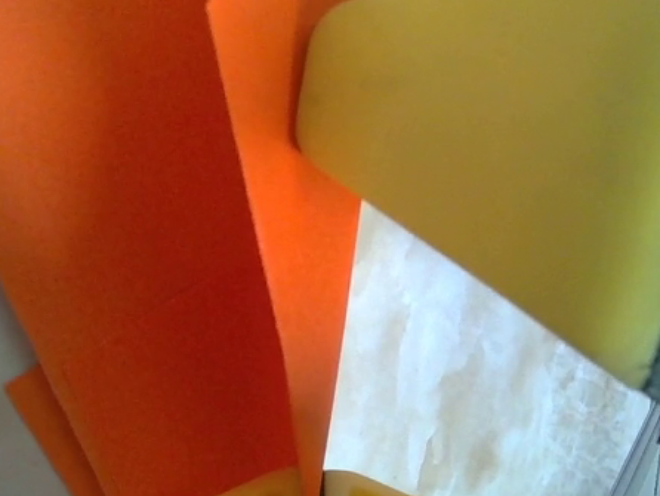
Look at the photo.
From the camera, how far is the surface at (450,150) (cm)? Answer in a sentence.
In this image, the depth of the surface at (450,150) is roughly 4.8 centimeters.
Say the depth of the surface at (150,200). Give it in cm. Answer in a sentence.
The camera sees the surface at (150,200) at a depth of 8.0 centimeters.
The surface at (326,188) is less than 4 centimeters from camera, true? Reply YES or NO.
NO
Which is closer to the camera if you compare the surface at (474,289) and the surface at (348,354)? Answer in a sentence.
Looking at the surface at (474,289) and the surface at (348,354), the camera sits closer to the surface at (348,354).
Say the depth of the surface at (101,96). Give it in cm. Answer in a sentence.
The z-distance from the camera to the surface at (101,96) is 7.3 centimeters.
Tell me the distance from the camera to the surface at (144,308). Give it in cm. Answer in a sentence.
Measured from the camera, the surface at (144,308) is 8.1 centimeters away.
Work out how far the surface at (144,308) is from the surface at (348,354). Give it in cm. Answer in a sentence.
The distance separating the surface at (144,308) and the surface at (348,354) is roughly 5.6 centimeters.
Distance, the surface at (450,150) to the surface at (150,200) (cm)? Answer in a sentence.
The distance from the surface at (450,150) to the surface at (150,200) is 4.7 centimeters.
